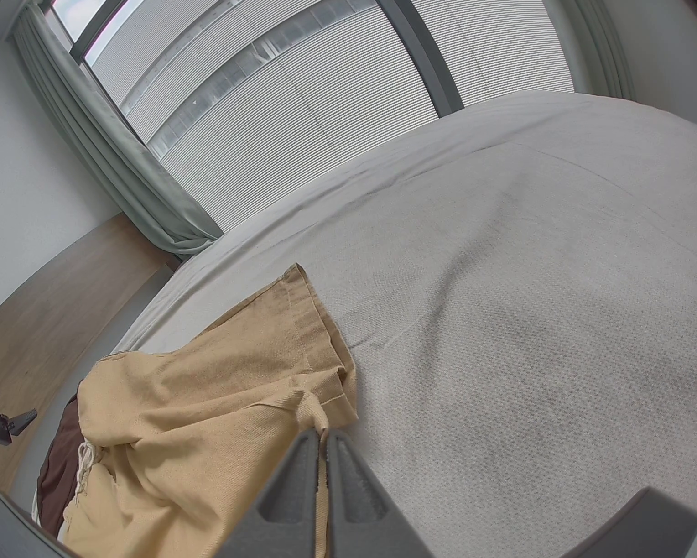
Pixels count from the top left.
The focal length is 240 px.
> Of the spot at <160, 207> and the spot at <482, 463>, which one is farther from the camera?
the spot at <160, 207>
> I'd like to know the distance between the spot at <349, 343> and the spot at <259, 427>. A rough figure will do.
9 cm
> When you look at this photo, can you tell me which of the two, the spot at <349, 343> or the spot at <152, 383>, is positioned farther away from the camera that took it?
the spot at <152, 383>
> Which sits closer to the camera, the spot at <176, 234> or the spot at <259, 427>, in this frame?
the spot at <259, 427>
> Does the gap between the lens and the spot at <256, 91> exceed 50 cm? Yes or no?
yes
> If I drew a straight line from the spot at <256, 91> to the spot at <482, 463>, how long would it be? A rough figure will do.
131 cm
> How far are the spot at <160, 207> and the spot at <152, 383> from each other? A rough figure will do.
119 cm
